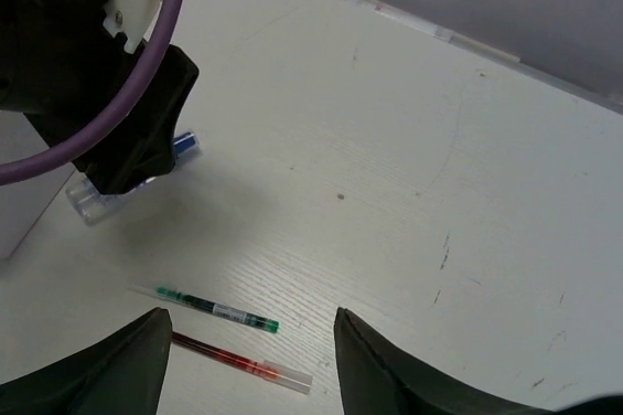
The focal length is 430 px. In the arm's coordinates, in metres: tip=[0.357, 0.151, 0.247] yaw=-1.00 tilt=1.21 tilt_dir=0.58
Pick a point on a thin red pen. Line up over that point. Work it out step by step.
Thin red pen: pixel (278, 374)
Spot straight below the gripper: (273, 377)
Gap right in the image ≈ 0.003 m
Gap up in the image ≈ 0.001 m
Image right, in the arm's axes = (cos(yaw), sin(yaw)) = (cos(-1.00), sin(-1.00)) = (0.540, -0.841)
Image up, in the arm's axes = (-sin(yaw), cos(yaw)) = (0.841, 0.540)
Move = gap right × image right + gap up × image up = 0.003 × (0.540, -0.841) + 0.001 × (0.841, 0.540) = (0.002, -0.002) m
New position = tip + move = (0.357, 0.151) + (0.002, -0.002) = (0.359, 0.149) m
Length of the move = √(0.002² + (-0.002)²) = 0.003 m
Lined up before moving (within 0.02 m)? 0.003 < 0.02, so yes
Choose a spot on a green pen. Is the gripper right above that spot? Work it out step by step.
Green pen: pixel (165, 293)
Spot straight below the gripper: (273, 377)
Gap right in the image ≈ -0.098 m
Gap up in the image ≈ 0.073 m
Image right, in the arm's axes = (cos(yaw), sin(yaw)) = (cos(-1.00), sin(-1.00)) = (0.540, -0.841)
Image up, in the arm's axes = (-sin(yaw), cos(yaw)) = (0.841, 0.540)
Move = gap right × image right + gap up × image up = -0.098 × (0.540, -0.841) + 0.073 × (0.841, 0.540) = (0.008, 0.122) m
New position = tip + move = (0.357, 0.151) + (0.008, 0.122) = (0.365, 0.273) m
Length of the move = √(0.008² + 0.122²) = 0.122 m
Lined up (within 0.02 m)? 0.122 ≥ 0.02, so no
